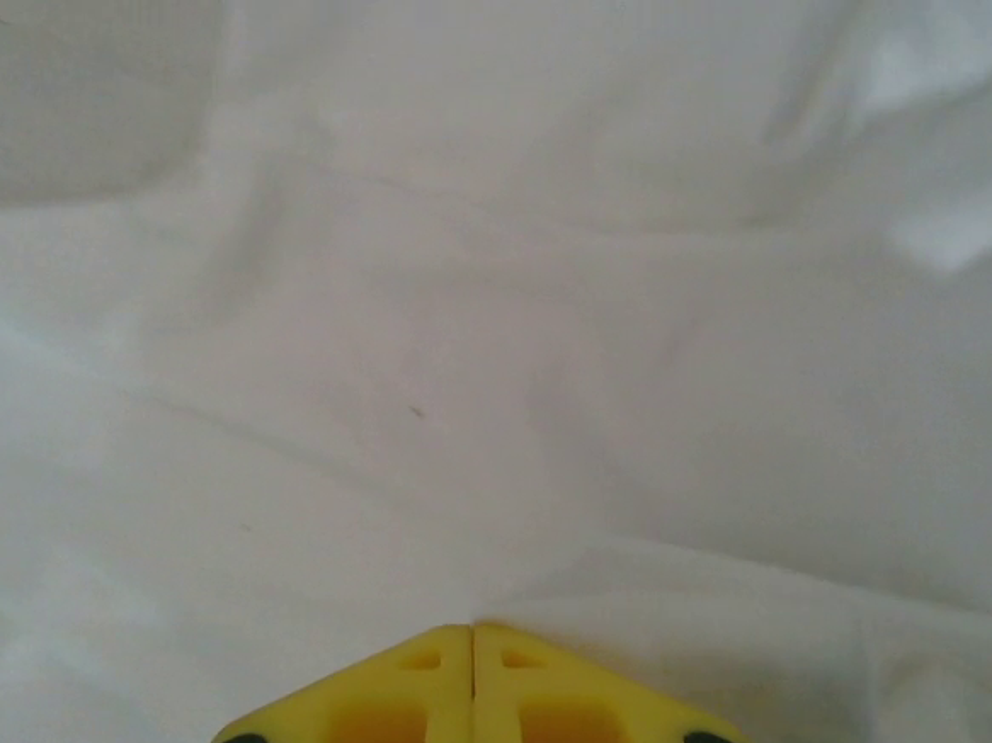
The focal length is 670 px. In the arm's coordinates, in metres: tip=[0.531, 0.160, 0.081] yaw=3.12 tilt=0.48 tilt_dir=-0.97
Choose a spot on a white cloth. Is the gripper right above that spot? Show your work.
White cloth: pixel (509, 296)
Where the gripper would land: (549, 546)
Offset right in the picture ~ -0.008 m
Offset up in the picture ~ 0.056 m
Picture right, in the arm's axes = (cos(yaw), sin(yaw)) = (cos(3.12), sin(3.12)) = (-1.000, 0.022)
Picture up, in the arm's axes = (-sin(yaw), cos(yaw)) = (-0.022, -1.000)
Move = offset right * picture right + offset up * picture up = -0.008 * (-1.000, 0.022) + 0.056 * (-0.022, -1.000) = (0.007, -0.056) m
Target = tip + move = (0.531, 0.160) + (0.007, -0.056) = (0.538, 0.104) m
Length of the move = sqrt(0.007**2 + (-0.056)**2) = 0.056 m
Lined up (within 0.02 m)? 0.056 >= 0.02, so no
